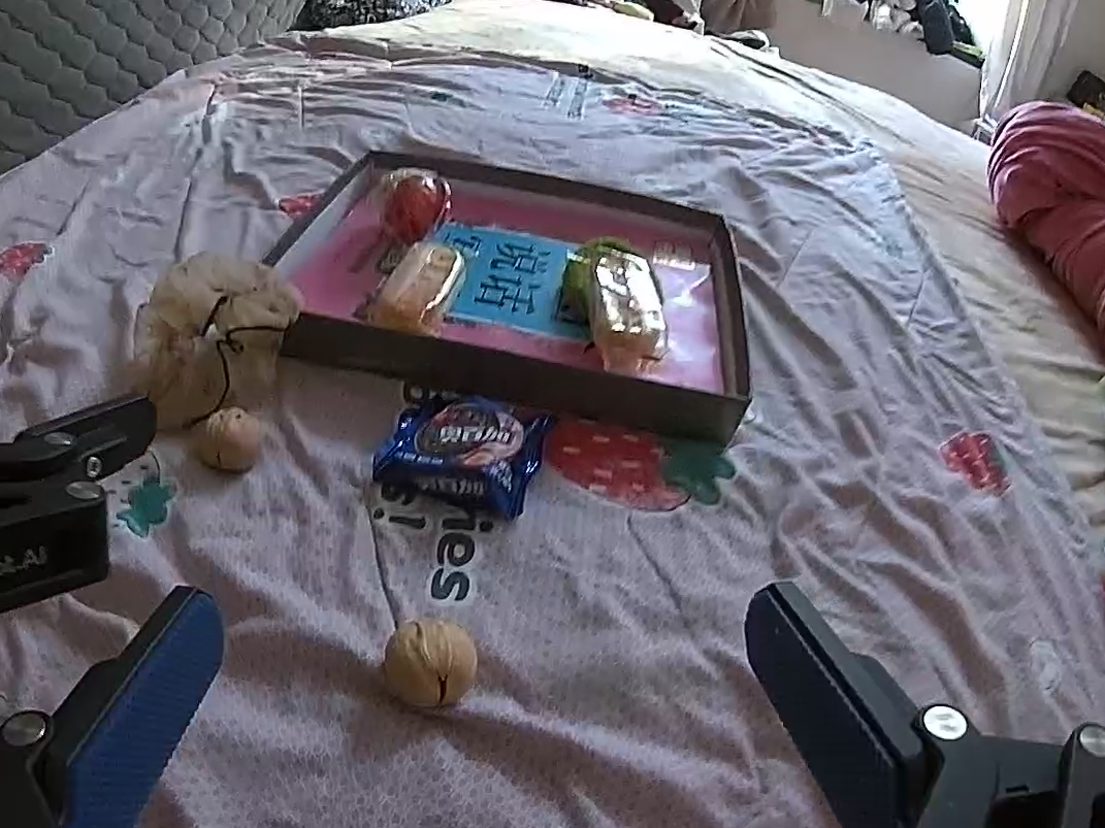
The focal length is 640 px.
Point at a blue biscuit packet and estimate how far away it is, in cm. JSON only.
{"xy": [468, 452], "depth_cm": 29.3}
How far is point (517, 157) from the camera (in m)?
0.569
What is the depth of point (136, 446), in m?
0.157
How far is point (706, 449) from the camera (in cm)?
33.4
